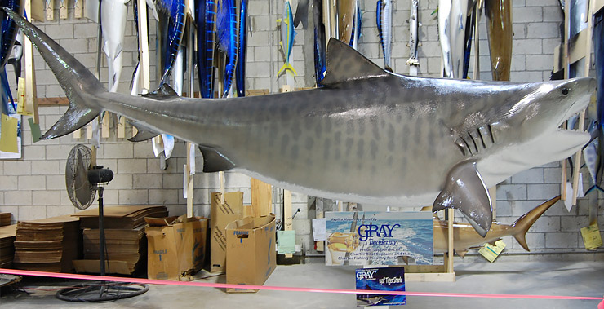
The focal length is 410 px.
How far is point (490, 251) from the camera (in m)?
4.668
